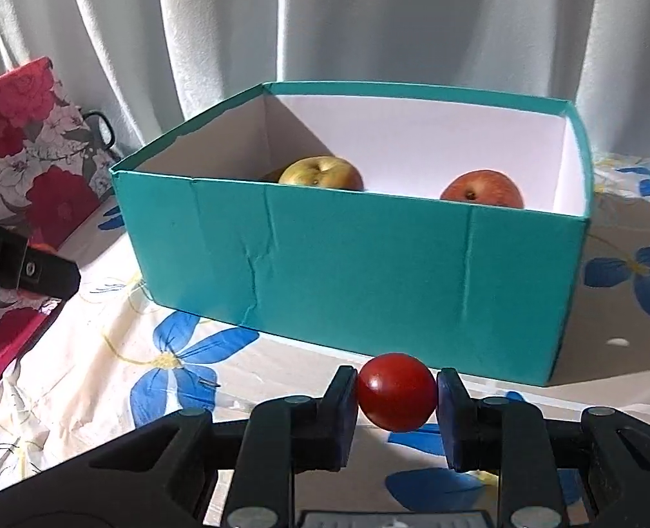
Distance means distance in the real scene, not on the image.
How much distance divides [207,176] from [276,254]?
16.4 cm

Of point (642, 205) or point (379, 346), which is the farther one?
point (642, 205)

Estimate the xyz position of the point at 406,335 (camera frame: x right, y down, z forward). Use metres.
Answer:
(0.045, 0.040, 0.262)

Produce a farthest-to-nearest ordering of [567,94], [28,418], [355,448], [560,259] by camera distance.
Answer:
[567,94] > [28,418] > [355,448] > [560,259]

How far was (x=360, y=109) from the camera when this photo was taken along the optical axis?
0.415 metres

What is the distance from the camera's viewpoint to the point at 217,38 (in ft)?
1.612

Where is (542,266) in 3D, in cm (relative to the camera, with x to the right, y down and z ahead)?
(9.9, 0.1, 20.5)

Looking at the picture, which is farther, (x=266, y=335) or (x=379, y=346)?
(x=266, y=335)

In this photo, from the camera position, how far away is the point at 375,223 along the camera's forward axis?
0.227 m

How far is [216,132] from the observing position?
394 mm

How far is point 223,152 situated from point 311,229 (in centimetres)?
20.0

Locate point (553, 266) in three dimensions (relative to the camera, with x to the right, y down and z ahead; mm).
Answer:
(104, 1, 203)

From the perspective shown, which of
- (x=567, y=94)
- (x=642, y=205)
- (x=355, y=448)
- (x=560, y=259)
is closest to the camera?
(x=560, y=259)

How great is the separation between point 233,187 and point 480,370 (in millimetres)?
169

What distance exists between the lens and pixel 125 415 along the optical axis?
0.264 m

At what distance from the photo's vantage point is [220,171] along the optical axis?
1.347 ft

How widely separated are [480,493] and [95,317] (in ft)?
0.977

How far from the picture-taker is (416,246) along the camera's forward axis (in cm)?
22.6

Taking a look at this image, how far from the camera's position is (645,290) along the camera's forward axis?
29.9 cm

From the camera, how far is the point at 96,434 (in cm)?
25.3

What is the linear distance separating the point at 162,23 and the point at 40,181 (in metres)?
0.251

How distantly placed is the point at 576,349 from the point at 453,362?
83 mm

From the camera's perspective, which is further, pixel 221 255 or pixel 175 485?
pixel 221 255
